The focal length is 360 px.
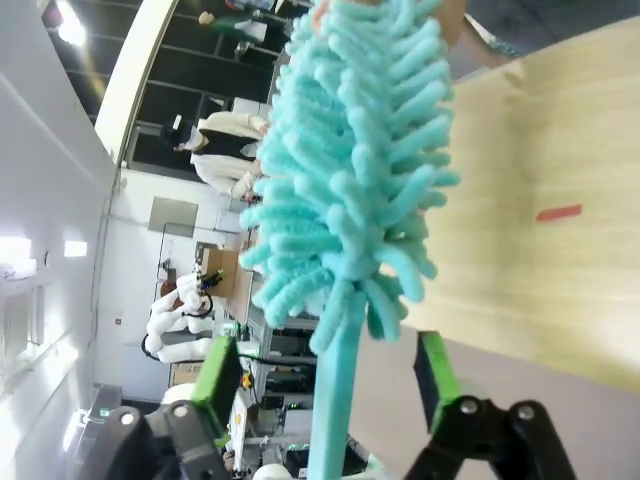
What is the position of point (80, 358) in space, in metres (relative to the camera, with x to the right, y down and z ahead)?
(-3.653, 1.702, 4.496)

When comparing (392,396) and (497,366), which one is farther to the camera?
(392,396)

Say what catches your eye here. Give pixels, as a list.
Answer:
- teal duster (350,180)

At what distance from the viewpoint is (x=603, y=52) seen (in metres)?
0.141

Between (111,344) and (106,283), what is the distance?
111.0cm

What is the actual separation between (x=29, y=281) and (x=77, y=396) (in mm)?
2957

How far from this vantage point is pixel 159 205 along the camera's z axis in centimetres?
582.7

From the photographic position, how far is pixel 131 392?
5.529 metres

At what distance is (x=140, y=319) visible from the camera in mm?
5754

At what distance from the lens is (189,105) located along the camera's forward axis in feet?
18.889

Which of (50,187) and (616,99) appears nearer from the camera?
(616,99)

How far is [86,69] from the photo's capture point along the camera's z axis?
4.726m

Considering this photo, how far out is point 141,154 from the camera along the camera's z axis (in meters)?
5.598

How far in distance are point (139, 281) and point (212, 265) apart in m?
4.128

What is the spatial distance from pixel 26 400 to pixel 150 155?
4.498 m

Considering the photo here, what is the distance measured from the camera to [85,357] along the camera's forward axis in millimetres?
4803

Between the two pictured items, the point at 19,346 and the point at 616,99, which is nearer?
the point at 616,99

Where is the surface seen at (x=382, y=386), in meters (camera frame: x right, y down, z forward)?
(0.151, 0.341, 0.834)
